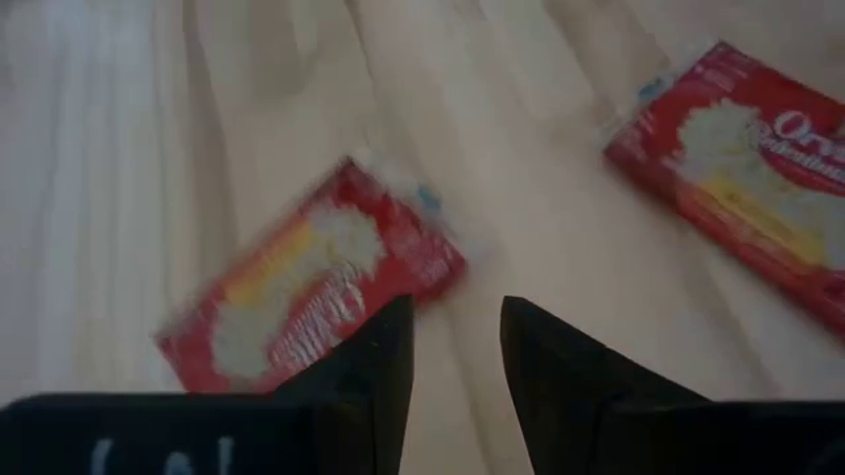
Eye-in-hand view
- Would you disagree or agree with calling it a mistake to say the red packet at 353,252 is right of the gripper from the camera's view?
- Agree
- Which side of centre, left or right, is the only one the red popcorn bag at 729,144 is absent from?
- Left
